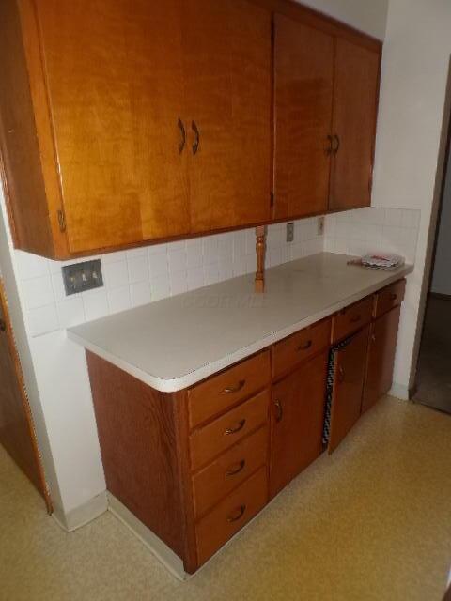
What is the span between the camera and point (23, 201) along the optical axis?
4.23 feet

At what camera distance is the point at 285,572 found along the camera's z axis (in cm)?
160

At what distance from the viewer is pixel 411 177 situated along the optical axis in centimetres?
233

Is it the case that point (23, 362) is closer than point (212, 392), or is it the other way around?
point (212, 392)

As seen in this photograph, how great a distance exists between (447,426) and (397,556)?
1.01m

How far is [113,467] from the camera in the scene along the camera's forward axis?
5.85 ft

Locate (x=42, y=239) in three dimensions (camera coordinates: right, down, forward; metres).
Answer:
(-0.55, -0.18, 1.25)

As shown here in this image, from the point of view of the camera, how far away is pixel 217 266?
6.93ft

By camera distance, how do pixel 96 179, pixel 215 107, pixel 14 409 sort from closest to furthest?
pixel 96 179
pixel 215 107
pixel 14 409

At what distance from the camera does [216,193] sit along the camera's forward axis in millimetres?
1565

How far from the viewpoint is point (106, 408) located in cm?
165

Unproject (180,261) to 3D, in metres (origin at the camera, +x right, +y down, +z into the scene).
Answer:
(-0.21, -0.18, 1.93)

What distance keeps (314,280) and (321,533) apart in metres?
1.18

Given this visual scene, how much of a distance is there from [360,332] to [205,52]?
1435 mm

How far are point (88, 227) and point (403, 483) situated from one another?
1.87 m

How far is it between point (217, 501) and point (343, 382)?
85cm

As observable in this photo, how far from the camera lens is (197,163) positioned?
147 cm

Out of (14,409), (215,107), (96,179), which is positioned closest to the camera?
(96,179)

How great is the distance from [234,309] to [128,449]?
707 millimetres

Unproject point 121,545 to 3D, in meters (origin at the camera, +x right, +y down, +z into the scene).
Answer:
(-0.44, 1.03, 1.73)

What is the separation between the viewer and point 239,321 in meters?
1.66

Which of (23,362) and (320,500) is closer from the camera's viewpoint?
(23,362)
